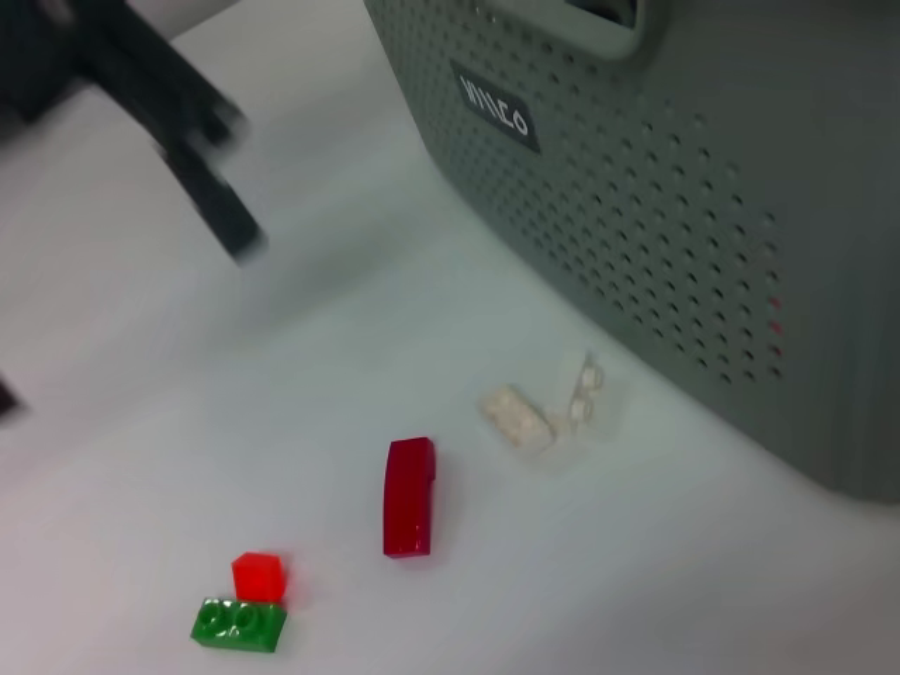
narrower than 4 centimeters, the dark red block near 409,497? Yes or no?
Yes
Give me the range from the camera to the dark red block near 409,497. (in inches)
12.4 inches
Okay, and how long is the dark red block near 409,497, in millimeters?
46 millimeters
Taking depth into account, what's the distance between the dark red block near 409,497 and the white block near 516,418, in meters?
0.052 meters
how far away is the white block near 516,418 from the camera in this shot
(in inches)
13.1 inches
